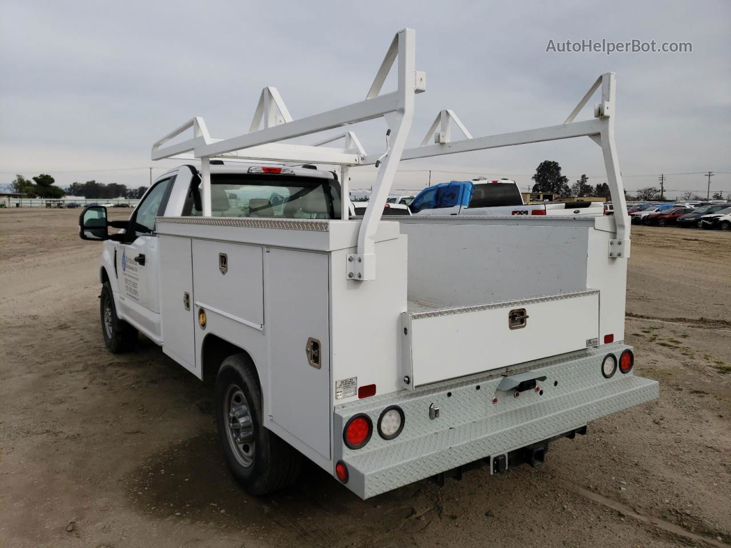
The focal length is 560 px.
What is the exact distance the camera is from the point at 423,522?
10.6 ft

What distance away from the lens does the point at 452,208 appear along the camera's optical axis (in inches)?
549

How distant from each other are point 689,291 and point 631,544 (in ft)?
31.6

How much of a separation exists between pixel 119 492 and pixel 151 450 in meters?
0.62

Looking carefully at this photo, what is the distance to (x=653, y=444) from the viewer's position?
4.25 meters

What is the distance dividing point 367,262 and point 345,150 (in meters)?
2.98

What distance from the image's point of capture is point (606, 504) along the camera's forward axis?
11.3 ft

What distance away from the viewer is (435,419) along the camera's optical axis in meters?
2.71

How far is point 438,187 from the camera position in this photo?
15.0 meters

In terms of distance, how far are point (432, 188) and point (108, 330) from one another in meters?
10.3

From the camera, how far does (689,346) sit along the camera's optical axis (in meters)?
6.84

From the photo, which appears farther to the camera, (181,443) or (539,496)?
(181,443)

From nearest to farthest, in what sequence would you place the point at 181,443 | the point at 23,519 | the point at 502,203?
the point at 23,519 → the point at 181,443 → the point at 502,203

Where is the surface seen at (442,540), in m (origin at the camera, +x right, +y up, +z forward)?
(0.42, -1.45, 3.06)

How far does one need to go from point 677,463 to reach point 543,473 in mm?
973

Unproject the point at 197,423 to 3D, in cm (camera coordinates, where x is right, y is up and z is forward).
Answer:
(-140, -125, 469)

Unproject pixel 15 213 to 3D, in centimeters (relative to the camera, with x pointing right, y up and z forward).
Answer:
(-3134, 539, 5044)

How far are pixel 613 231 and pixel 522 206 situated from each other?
771cm

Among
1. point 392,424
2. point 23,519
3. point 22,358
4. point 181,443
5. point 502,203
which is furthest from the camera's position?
point 502,203

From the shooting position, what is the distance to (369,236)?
96.0 inches

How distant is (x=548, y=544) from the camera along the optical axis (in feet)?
9.95

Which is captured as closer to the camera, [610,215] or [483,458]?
[483,458]

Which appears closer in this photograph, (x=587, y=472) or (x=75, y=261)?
(x=587, y=472)
